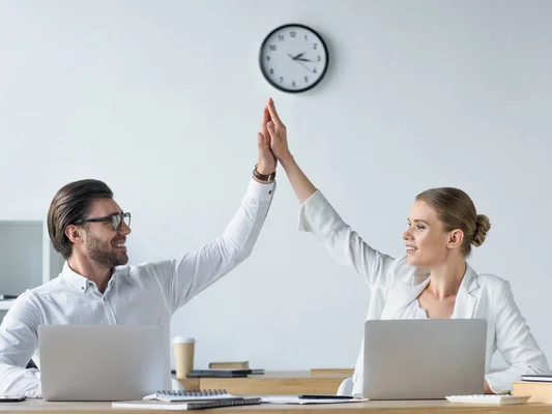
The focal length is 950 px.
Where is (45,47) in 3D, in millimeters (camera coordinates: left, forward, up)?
(1111, 4566, 770)

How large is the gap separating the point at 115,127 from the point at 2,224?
0.70 metres

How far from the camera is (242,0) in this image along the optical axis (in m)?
4.63

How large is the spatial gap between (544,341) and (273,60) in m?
1.89

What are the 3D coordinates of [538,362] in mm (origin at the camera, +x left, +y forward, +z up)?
(-750, 2726, -446)

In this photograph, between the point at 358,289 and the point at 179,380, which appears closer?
the point at 179,380

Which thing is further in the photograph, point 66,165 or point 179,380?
point 66,165

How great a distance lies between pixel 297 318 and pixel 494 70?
1.56m

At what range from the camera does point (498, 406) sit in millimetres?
2046

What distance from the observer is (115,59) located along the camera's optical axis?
15.0ft

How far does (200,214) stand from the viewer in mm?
4552

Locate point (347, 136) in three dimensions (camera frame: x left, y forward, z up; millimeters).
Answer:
(-347, 4620, 344)

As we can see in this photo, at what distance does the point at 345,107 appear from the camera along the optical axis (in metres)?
4.64

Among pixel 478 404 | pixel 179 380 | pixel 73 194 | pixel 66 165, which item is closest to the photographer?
pixel 478 404

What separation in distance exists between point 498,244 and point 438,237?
1.74m

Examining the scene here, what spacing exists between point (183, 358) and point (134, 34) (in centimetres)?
159

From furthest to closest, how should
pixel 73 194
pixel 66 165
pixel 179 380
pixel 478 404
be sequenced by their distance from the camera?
pixel 66 165 → pixel 179 380 → pixel 73 194 → pixel 478 404

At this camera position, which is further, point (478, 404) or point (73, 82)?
point (73, 82)

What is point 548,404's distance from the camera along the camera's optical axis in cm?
210

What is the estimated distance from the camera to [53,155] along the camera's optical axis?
14.9 ft

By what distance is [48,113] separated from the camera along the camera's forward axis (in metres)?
4.55

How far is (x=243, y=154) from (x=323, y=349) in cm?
101

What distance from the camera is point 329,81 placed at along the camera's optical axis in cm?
464
